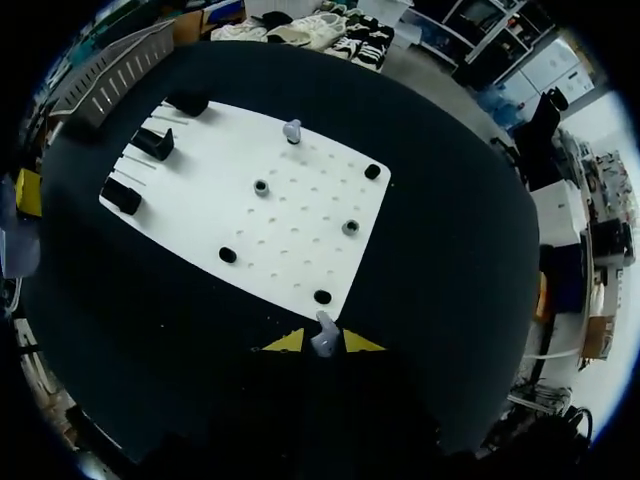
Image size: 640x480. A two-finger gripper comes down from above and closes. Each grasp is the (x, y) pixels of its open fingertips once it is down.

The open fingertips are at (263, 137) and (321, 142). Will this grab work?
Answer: Yes

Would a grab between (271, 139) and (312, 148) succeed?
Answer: Yes

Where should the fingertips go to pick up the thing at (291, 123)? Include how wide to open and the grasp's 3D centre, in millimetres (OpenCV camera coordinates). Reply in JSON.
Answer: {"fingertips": [[271, 142], [310, 143]], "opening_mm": 35, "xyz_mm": [-30, -96, 169]}

